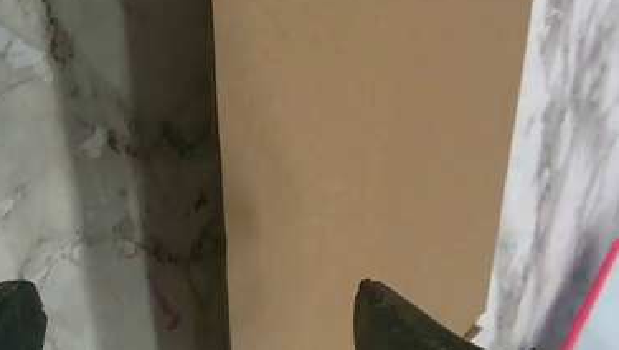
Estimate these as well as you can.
* **camera-to-point at [359, 258] distance:** 0.194 metres
* **the point at [449, 66] distance from the point at [396, 47]:** 0.033 metres
* **measured depth of the point at [461, 291]:** 0.267 metres
* **the point at [575, 104] distance from lens:** 0.466 metres
